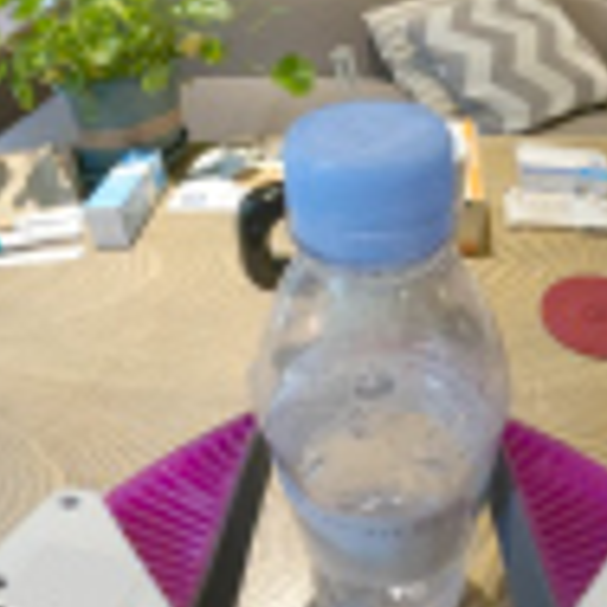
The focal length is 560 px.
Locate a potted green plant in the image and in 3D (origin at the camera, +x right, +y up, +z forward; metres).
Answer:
[93,16], at (-0.211, 0.263, 0.464)

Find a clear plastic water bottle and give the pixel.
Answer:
[377,390]

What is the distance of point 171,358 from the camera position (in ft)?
1.223

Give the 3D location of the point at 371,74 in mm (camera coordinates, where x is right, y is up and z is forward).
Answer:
(174, 609, 1411)

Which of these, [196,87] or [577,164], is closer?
[577,164]

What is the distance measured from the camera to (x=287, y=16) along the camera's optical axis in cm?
138.3

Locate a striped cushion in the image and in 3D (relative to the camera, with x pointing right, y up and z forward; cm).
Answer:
[481, 41], at (38.9, 57.6, 111.3)

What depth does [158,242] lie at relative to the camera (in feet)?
1.606

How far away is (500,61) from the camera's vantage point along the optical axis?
1.100 m

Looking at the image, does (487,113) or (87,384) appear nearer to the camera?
(87,384)

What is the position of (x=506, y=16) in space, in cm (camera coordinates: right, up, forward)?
(46.3, 65.6, 112.0)

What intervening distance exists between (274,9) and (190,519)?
1519 mm

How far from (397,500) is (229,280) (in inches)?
13.24

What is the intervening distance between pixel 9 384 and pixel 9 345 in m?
0.043

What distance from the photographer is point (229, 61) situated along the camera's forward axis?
1.466 m

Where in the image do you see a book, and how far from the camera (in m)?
(558, 184), 0.493 m

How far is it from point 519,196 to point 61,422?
42.4 cm

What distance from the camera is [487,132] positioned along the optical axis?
1.128 m

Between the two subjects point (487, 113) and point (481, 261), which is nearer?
point (481, 261)

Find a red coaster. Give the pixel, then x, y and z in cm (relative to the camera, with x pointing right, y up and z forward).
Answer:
(603,313), at (21.1, -1.3, 36.3)

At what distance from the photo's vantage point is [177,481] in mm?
118

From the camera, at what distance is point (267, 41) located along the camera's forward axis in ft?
4.666

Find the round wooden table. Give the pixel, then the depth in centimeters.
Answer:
(41, 390), 35.3 centimeters
